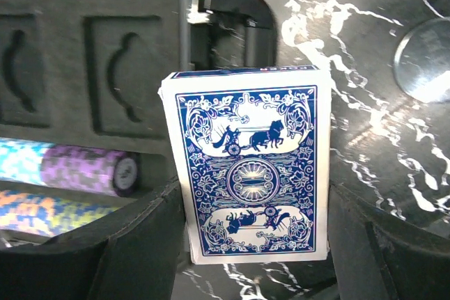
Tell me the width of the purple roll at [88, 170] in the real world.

3.5 cm

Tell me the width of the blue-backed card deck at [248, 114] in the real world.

6.2 cm

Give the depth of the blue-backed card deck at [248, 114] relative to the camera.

11.6 cm

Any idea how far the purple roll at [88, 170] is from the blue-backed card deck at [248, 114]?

18.2 cm

